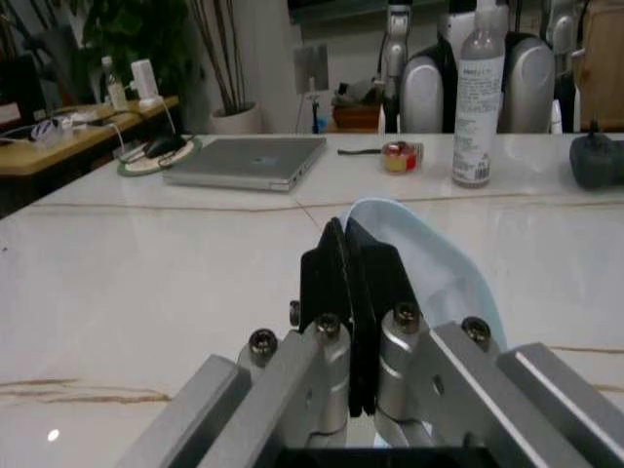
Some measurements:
| camera-to-surface at (21,439) distance | 11.1 in |
| camera range to the surface at (259,58) | 101.4 in |
| nearer to lens (the surface at (401,58) / the surface at (111,429)) | the surface at (111,429) |
| depth reading for the surface at (489,258) | 14.2 in |
| camera range to the surface at (466,24) | 26.5 in |
| the surface at (125,226) distance from viewpoint | 22.2 in |
